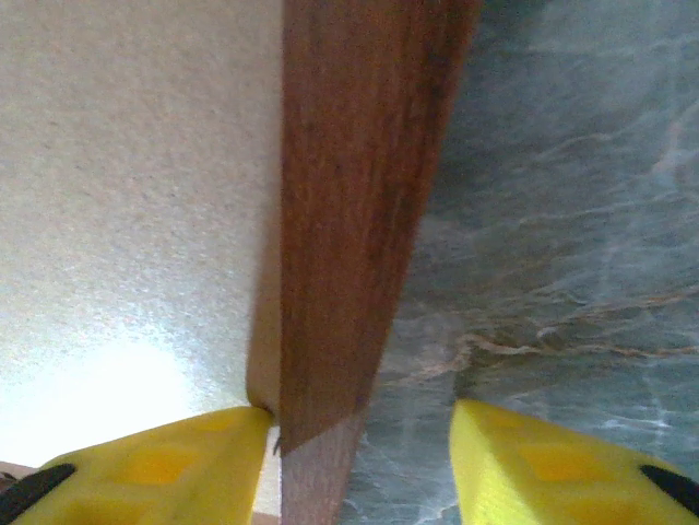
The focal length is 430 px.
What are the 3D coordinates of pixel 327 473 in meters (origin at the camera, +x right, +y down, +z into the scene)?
(-0.007, 0.055, 0.109)

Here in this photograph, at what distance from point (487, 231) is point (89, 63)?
0.057 meters

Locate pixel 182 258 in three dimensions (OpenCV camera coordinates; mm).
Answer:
(-30, 0, 74)

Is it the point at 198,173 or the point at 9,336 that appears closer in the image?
the point at 198,173

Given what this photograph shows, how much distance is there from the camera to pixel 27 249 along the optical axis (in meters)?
0.077

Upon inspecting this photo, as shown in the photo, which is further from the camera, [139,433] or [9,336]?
[9,336]

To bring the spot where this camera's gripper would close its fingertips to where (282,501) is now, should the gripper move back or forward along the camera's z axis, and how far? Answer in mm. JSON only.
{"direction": "forward", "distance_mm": 35}

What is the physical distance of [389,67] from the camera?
4.5 centimetres

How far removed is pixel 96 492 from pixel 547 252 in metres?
0.072

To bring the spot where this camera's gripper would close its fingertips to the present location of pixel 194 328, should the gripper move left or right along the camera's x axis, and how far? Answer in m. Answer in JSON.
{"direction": "left", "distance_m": 0.032}

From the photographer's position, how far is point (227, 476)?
7.2cm

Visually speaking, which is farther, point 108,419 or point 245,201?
point 108,419

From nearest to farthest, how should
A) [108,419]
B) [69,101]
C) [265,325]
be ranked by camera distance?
[69,101], [265,325], [108,419]

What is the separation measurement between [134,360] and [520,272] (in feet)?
0.272

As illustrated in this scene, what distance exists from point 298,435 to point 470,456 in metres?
0.040

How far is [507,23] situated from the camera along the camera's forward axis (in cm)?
4.5

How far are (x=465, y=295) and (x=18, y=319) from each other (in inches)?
3.68

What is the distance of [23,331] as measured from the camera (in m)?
0.094

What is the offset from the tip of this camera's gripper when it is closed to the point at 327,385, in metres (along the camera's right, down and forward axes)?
(-0.006, -0.010, -0.010)

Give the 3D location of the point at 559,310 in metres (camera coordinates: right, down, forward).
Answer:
(0.034, 0.008, 0.070)

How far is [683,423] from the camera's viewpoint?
0.086 metres

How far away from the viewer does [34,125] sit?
0.060 m

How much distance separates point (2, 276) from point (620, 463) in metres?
0.114

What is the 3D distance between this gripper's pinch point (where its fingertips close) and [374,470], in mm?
38

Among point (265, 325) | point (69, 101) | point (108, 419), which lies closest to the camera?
point (69, 101)

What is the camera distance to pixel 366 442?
111 millimetres

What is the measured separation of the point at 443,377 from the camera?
87 millimetres
